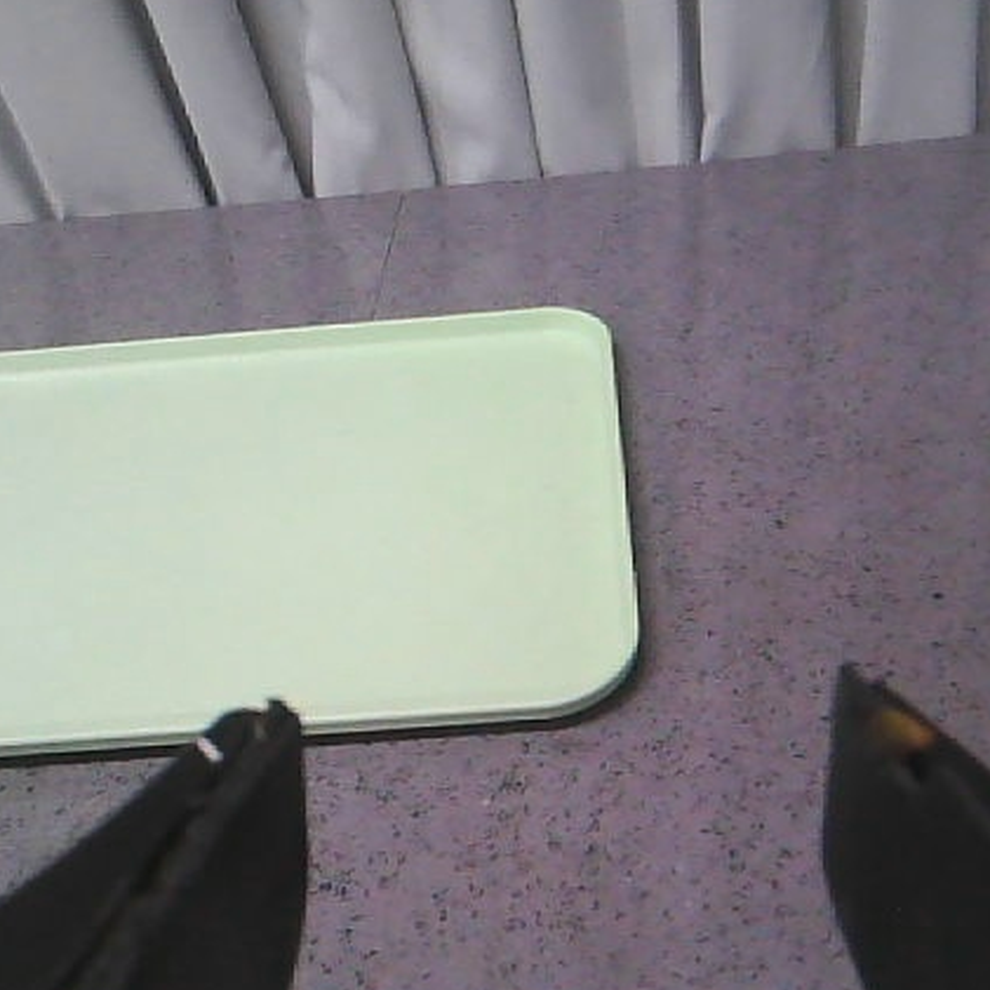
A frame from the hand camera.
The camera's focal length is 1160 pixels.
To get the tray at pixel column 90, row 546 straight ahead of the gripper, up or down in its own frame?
down
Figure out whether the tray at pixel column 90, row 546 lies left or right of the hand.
left
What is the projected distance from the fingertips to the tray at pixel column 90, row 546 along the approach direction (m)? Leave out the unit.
0.336
